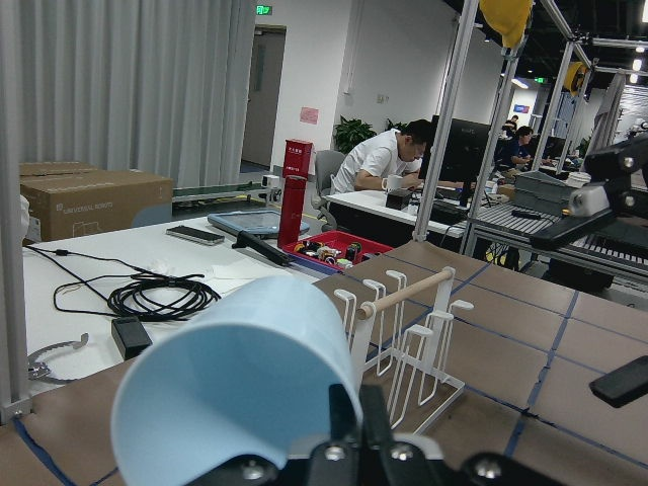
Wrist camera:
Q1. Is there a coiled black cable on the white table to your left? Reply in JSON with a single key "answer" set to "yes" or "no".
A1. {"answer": "yes"}

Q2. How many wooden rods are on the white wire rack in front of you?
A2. One

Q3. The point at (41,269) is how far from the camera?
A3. 1040 mm

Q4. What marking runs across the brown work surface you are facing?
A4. A grid of blue lines

